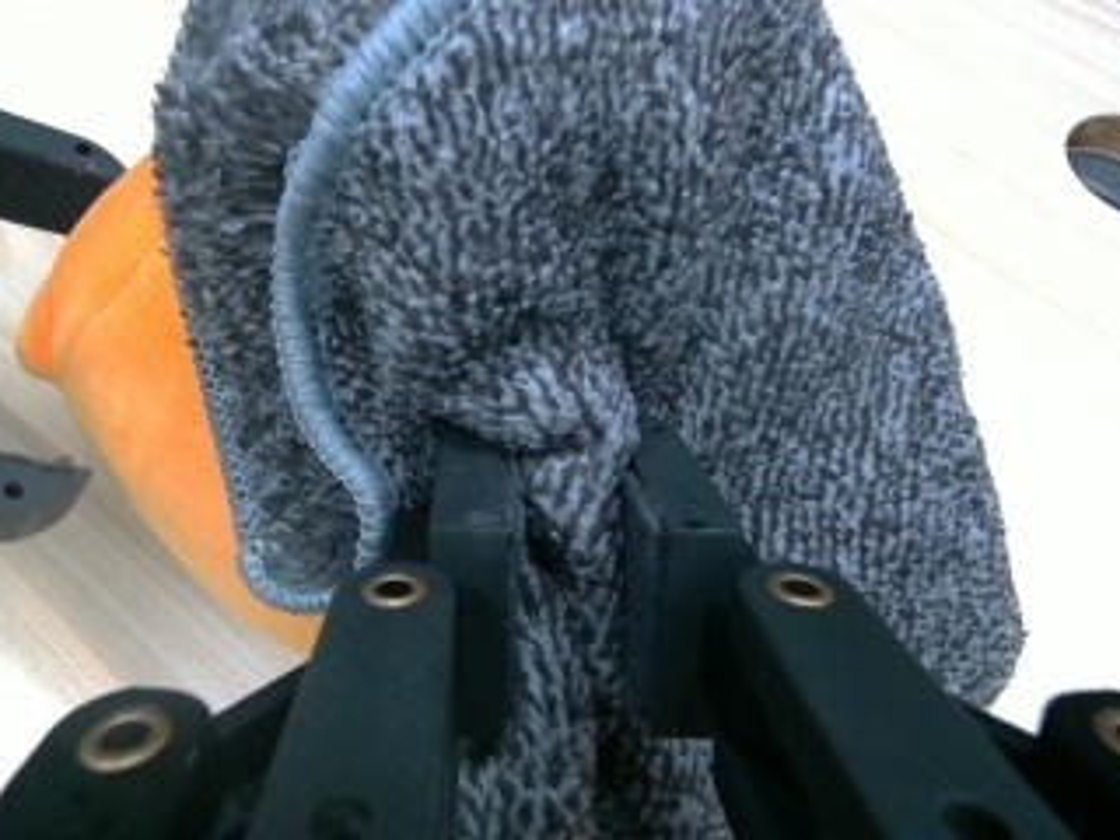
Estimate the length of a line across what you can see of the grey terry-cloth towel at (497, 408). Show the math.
True size ≈ 10.3 cm
Endpoints: (224, 467), (943, 314)
Size in the image = sqrt((943 - 224)^2 + (467 - 314)^2) = 735 px
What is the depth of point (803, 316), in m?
0.10
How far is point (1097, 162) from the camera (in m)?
0.27
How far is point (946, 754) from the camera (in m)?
0.05
